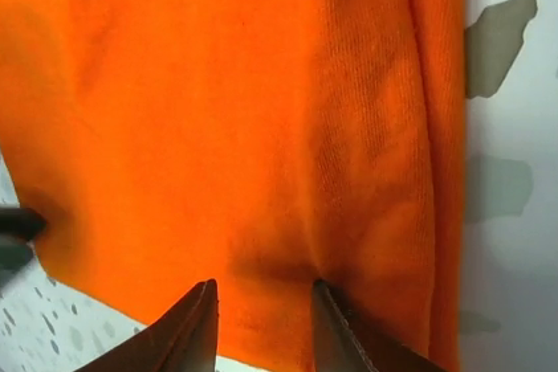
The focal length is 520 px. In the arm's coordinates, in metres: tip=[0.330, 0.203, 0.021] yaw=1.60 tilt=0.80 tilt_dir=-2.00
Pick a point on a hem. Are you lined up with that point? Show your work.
Hem: pixel (267, 354)
Spot straight below the gripper: (277, 285)
Error right in the image ≈ -0.002 m
Error up in the image ≈ -0.027 m
Image right, in the arm's axes = (cos(yaw), sin(yaw)) = (cos(1.60), sin(1.60)) = (-0.029, 1.000)
Image up, in the arm's axes = (-sin(yaw), cos(yaw)) = (-1.000, -0.029)
Move = error right · image right + error up · image up = -0.002 · (-0.029, 1.000) + (-0.027) · (-1.000, -0.029) = (0.027, -0.001) m
New position = tip + move = (0.330, 0.203) + (0.027, -0.001) = (0.357, 0.202) m
Distance to move = √(0.027² + (-0.001)²) = 0.027 m
Lined up (within 0.02 m)? 0.027 ≥ 0.02, so no
